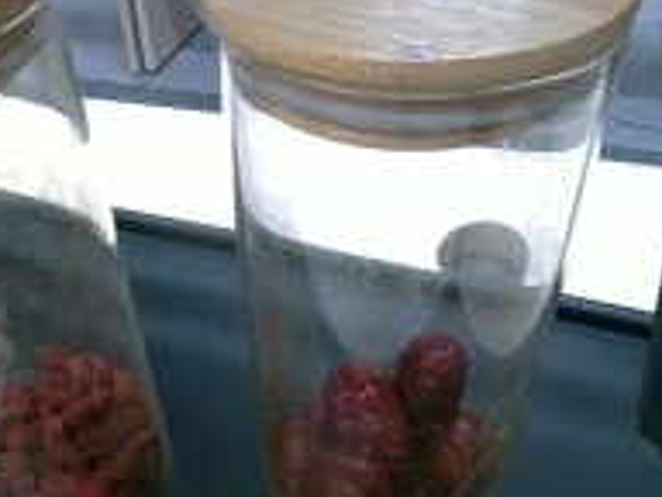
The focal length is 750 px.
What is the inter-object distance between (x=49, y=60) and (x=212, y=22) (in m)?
0.040

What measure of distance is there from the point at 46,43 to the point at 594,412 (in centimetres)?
19.7

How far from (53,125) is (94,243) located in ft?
0.101

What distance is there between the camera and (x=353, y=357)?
5.48 inches

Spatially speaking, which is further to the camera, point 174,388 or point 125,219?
point 125,219

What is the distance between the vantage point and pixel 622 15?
0.104 metres

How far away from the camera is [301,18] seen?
0.105m

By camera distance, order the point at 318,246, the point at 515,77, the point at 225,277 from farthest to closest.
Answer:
the point at 225,277, the point at 318,246, the point at 515,77

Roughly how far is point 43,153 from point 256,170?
43 mm

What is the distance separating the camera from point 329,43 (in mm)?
100

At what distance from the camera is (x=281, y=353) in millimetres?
150

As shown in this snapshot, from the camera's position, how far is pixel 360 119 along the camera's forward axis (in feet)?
0.344

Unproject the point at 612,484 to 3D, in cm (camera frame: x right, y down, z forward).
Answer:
(8.0, 6.8, 22.7)

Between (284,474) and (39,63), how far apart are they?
11.0 cm

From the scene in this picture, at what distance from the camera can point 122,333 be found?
179 millimetres

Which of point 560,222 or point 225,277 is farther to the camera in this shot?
point 225,277

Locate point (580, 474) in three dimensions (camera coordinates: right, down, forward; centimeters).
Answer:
(7.2, 6.6, 23.0)

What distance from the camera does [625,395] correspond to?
0.825 feet

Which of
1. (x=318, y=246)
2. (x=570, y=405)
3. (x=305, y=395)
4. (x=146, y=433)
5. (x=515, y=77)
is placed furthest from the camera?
(x=570, y=405)

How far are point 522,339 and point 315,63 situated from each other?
0.073m

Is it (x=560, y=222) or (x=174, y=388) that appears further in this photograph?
(x=174, y=388)

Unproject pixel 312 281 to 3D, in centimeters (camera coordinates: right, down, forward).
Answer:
(-0.4, 0.6, 13.0)

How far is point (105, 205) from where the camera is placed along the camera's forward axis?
16.4 cm
